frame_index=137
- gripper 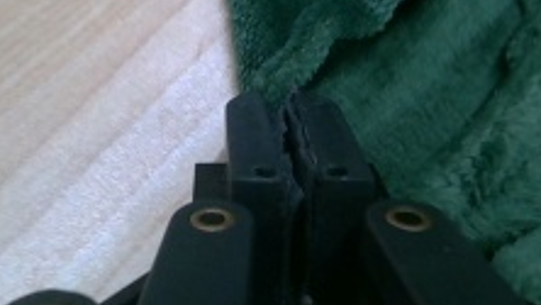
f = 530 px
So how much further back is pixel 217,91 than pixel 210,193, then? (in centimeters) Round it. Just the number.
3

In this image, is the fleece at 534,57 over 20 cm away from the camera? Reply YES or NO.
NO

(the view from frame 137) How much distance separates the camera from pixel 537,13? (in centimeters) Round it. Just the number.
11

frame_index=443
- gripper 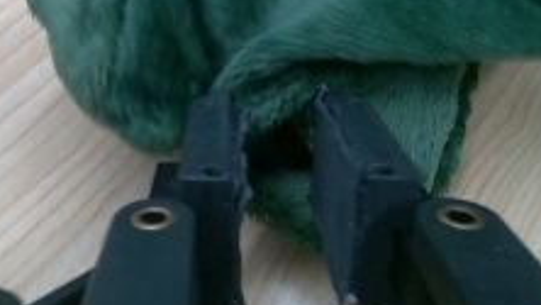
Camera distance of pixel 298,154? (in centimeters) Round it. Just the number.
11

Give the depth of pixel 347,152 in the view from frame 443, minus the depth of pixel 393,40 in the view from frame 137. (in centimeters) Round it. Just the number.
-2

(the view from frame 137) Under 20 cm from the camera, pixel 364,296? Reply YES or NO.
YES

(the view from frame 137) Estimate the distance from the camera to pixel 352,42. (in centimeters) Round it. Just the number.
10

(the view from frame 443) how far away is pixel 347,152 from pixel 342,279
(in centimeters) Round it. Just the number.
2

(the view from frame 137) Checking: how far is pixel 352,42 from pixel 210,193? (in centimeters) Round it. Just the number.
4

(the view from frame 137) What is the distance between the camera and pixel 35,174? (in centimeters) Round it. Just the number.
11

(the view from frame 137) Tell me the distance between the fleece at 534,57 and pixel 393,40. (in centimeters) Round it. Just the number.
3

